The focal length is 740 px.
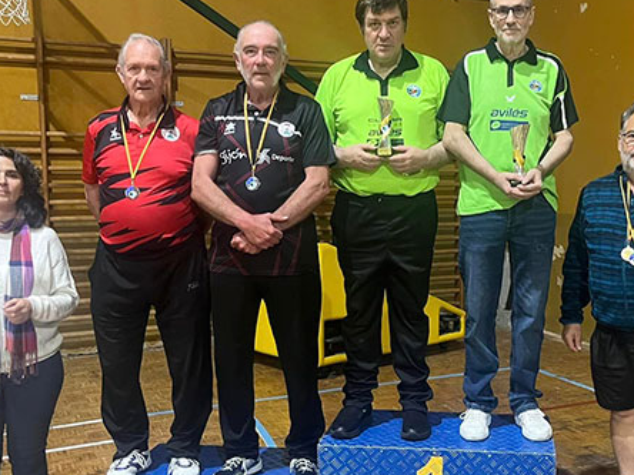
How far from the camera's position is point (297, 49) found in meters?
6.67

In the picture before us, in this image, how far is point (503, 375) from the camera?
536 centimetres

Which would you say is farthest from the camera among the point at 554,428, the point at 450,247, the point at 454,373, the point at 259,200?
the point at 450,247

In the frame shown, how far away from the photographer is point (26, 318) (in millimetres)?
2487

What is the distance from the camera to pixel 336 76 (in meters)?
2.72

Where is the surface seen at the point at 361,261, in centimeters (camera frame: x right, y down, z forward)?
(16, 9, 266)

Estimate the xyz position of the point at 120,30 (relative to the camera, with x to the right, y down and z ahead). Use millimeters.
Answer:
(-1590, -1687, 6252)

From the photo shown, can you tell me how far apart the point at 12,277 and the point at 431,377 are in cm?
350

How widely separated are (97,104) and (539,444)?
16.0 feet

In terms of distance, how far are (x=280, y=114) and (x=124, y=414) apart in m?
1.22

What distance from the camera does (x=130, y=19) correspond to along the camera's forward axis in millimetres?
6256

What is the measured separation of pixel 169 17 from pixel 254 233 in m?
4.41

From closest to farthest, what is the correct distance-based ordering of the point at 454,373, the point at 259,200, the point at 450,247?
the point at 259,200
the point at 454,373
the point at 450,247

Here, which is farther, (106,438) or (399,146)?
(106,438)

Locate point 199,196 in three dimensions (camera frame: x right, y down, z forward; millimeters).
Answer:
(-392, -138, 2528)

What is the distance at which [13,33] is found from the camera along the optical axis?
19.6ft

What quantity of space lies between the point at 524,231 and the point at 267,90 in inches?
41.1

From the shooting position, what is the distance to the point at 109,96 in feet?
20.6

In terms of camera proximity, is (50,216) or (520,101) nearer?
(520,101)

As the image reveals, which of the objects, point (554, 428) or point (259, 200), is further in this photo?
point (554, 428)

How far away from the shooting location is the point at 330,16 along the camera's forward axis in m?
6.76

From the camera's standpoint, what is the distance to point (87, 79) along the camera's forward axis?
6214mm

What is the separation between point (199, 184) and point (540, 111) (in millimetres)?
1229
